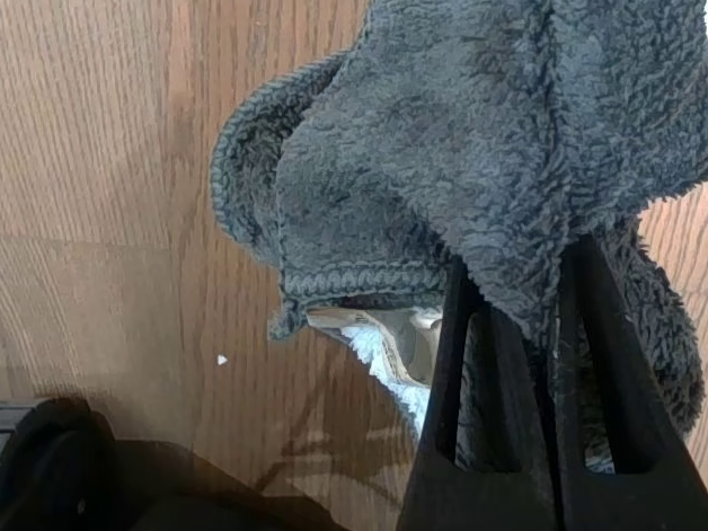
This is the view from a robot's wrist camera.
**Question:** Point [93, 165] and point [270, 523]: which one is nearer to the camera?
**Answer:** point [93, 165]

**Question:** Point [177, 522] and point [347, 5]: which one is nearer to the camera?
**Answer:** point [347, 5]

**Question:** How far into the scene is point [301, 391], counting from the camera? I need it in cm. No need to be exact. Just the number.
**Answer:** 55

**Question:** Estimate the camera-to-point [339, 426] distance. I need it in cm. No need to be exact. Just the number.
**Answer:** 56

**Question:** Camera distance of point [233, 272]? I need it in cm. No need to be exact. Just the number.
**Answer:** 52

